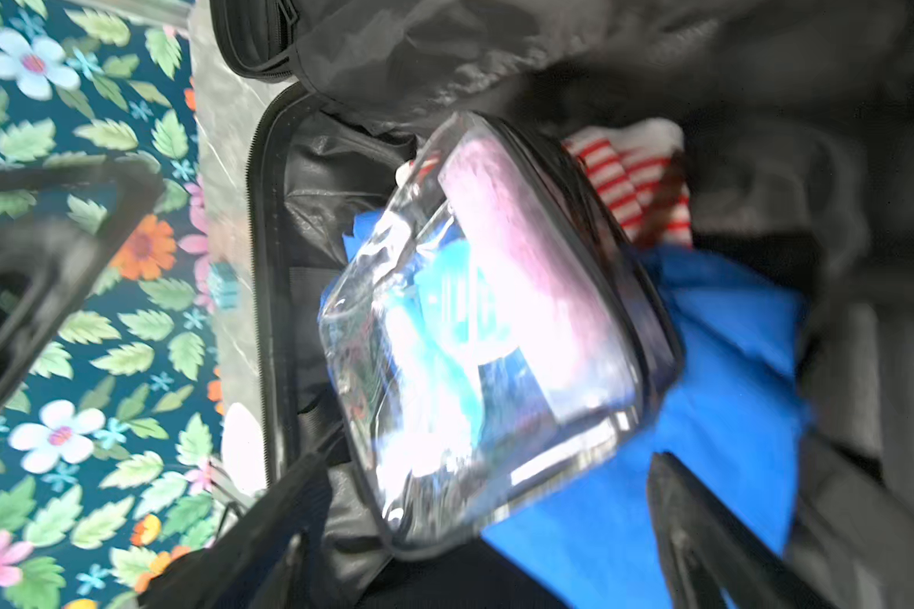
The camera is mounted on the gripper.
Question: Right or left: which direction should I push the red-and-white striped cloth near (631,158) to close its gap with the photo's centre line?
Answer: Left.

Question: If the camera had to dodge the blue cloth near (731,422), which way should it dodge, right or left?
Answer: Left.

